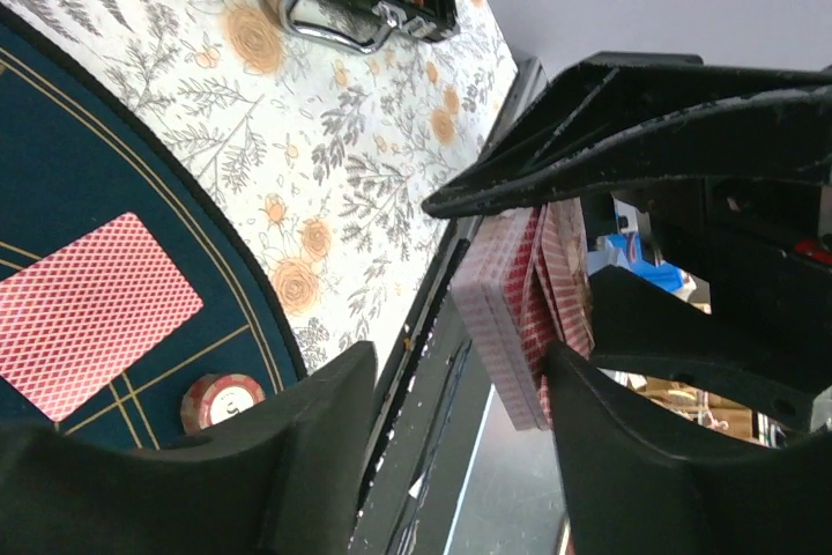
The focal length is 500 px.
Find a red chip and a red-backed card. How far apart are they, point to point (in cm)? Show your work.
Red chip: pixel (223, 396), depth ≈ 27.4 cm
Red-backed card: pixel (83, 311), depth ≈ 23.7 cm
Gap across the image ≈ 6.9 cm
Depth gap = 27.4 − 23.7 = 3.7 cm
Distance = √(gap across the image² + depth gap²) = √(6.9² + 3.7²) = 7.8 cm
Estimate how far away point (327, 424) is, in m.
0.097
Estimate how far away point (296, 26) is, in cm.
36.1
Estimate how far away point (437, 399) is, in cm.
47.2
